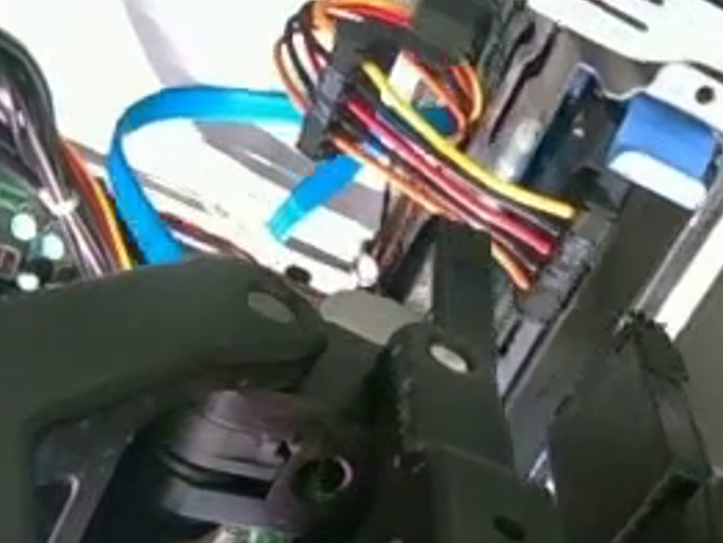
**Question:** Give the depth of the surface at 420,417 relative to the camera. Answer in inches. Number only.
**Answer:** 4.2

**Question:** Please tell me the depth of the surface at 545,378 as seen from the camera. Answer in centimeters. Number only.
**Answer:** 20.1

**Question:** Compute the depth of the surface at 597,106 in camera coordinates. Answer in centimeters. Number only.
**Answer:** 18.6

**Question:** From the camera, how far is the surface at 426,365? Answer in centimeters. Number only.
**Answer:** 11.5

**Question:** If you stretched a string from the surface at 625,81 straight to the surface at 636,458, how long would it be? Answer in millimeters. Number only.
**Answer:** 74

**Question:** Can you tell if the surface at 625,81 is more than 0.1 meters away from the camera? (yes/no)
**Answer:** yes

